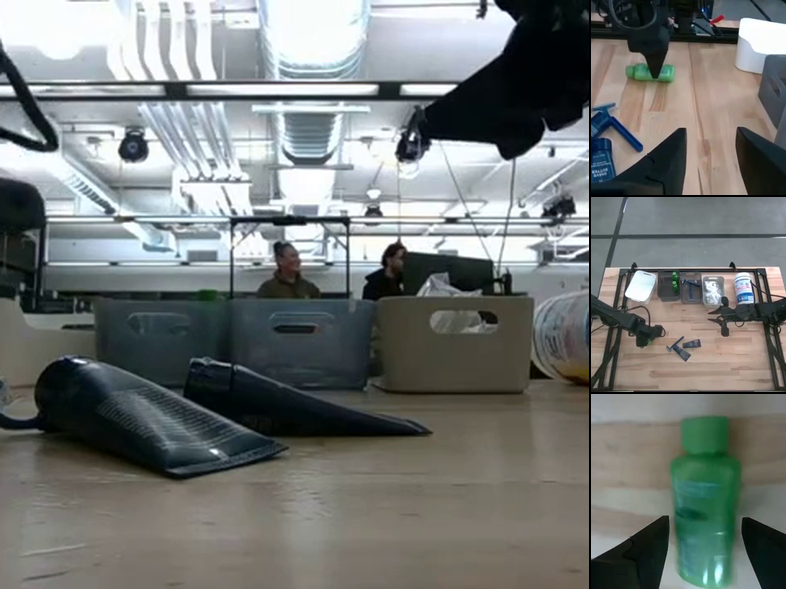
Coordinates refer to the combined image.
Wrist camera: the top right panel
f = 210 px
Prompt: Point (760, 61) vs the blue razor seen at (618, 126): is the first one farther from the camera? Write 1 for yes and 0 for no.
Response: 1

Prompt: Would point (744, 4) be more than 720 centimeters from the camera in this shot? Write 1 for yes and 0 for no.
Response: 0

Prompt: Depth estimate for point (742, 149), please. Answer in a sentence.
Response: Looking through the camera, point (742, 149) is about 9.5 centimeters away.

